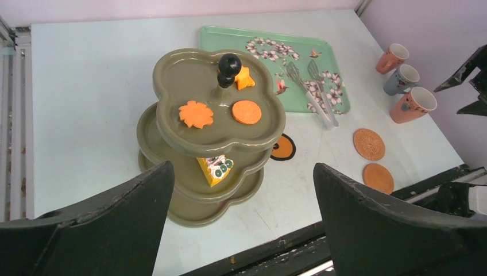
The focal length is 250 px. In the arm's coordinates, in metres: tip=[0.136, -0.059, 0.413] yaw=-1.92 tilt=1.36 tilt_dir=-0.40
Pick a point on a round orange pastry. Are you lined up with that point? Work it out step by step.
Round orange pastry: pixel (246, 109)
Going straight down, the gripper lands at: (204, 237)
Gap right in the image ≈ 0.035 m
Gap up in the image ≈ 0.148 m
Image right, in the arm's axes = (cos(yaw), sin(yaw)) = (cos(-1.92), sin(-1.92)) = (-0.342, -0.940)
Image up, in the arm's axes = (-sin(yaw), cos(yaw)) = (0.940, -0.342)
Move = gap right · image right + gap up · image up = 0.035 · (-0.342, -0.940) + 0.148 · (0.940, -0.342) = (0.127, -0.084) m
Target = tip + move = (0.136, -0.059) + (0.127, -0.084) = (0.263, -0.143) m
Length of the move = √(0.127² + (-0.084)²) = 0.152 m
Lined up (within 0.02 m)? 0.152 ≥ 0.02, so no
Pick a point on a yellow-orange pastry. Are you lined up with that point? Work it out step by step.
Yellow-orange pastry: pixel (217, 165)
Going straight down, the gripper lands at: (204, 237)
Gap right in the image ≈ 0.004 m
Gap up in the image ≈ 0.090 m
Image right, in the arm's axes = (cos(yaw), sin(yaw)) = (cos(-1.92), sin(-1.92)) = (-0.342, -0.940)
Image up, in the arm's axes = (-sin(yaw), cos(yaw)) = (0.940, -0.342)
Move = gap right · image right + gap up · image up = 0.004 · (-0.342, -0.940) + 0.090 · (0.940, -0.342) = (0.083, -0.035) m
Target = tip + move = (0.136, -0.059) + (0.083, -0.035) = (0.219, -0.094) m
Length of the move = √(0.083² + (-0.035)²) = 0.090 m
Lined up (within 0.02 m)? 0.090 ≥ 0.02, so no
